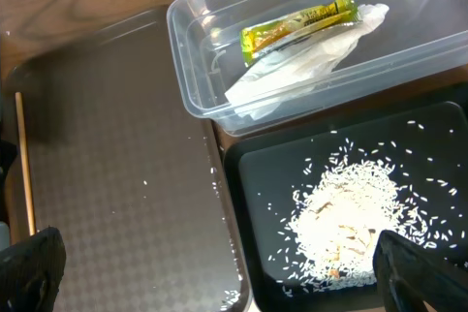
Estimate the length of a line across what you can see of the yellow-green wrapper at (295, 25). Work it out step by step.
Physical span ≈ 13.2 cm
Edges: (242, 49), (353, 1)
Apparent span = √((353 − 242)² + (49 − 1)²) = 121 px
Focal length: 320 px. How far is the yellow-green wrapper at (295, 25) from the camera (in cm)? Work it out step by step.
Distance = focal length × physical span / apparent span = 320 × 13.2 / 121 = 34.9 cm
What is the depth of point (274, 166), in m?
0.368
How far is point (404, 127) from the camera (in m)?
0.341
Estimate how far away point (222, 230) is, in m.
0.370
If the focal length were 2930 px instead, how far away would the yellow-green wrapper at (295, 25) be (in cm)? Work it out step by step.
Distance = focal length × physical span / apparent span = 2930 × 13.2 / 121 = 319.6 cm
